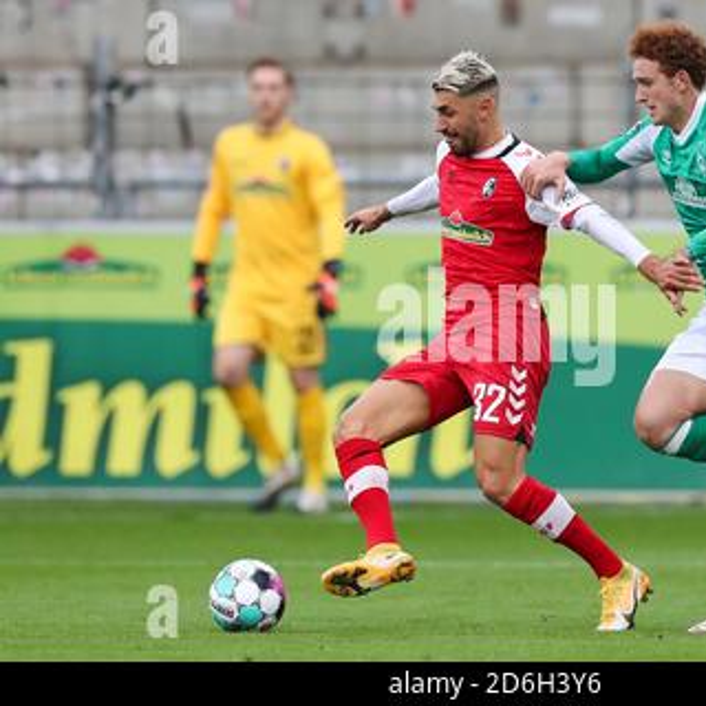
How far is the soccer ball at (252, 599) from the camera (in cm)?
1912.5
